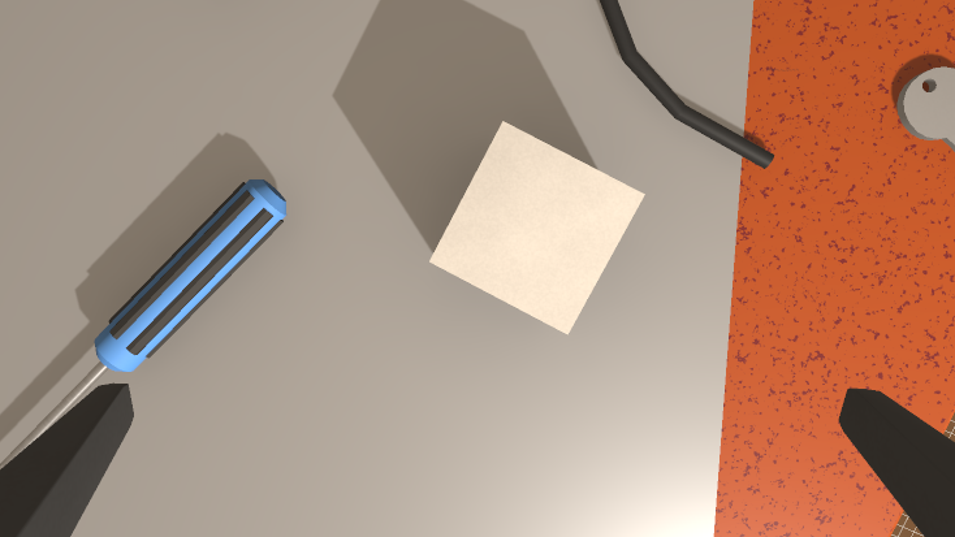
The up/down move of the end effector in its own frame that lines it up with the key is 0.7 inches up.
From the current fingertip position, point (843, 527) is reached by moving 4.8 inches to the right, 4.1 inches down and 3.5 inches forward.
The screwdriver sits 5.8 inches from the gripper's fingertips.
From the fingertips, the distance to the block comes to 3.7 inches.
